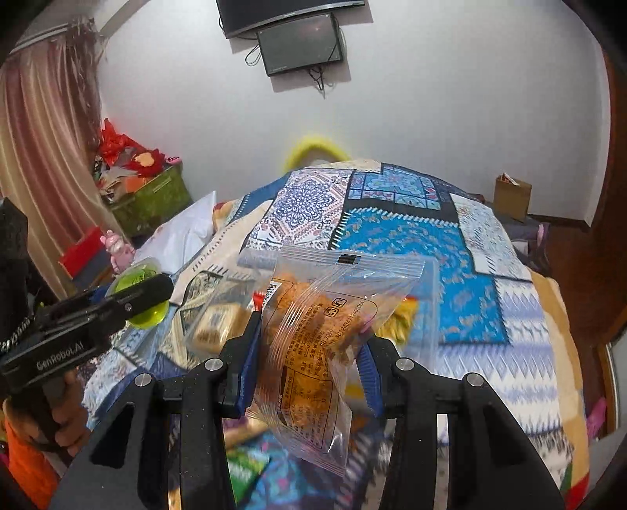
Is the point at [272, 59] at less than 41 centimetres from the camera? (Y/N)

N.

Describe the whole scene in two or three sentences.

A black two-jawed gripper holds a clear plastic bag with an orange packet inside, above a table covered with a blue and white patchwork-patterned cloth. Clear containers and other packets lie on the table, and a hand is visible at the left beside black equipment. Behind are a pale wall with dark screen-like panels, a striped curtain and a pile of items on a green container.

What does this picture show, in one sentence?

It shows a black gripper holding a clear bag of packaged goods over a cluttered table with a patterned cloth in a room.

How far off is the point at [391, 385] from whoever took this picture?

6.6 centimetres.

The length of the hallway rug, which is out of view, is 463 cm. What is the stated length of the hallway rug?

The hallway rug is 463 cm long.

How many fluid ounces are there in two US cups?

16 US fluid ounces

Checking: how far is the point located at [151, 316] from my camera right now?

13.9 centimetres.

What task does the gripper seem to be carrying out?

It seems to be picking up or moving a clear bag with an orange packet inside.

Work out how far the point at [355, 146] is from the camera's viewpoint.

119.3 centimetres.

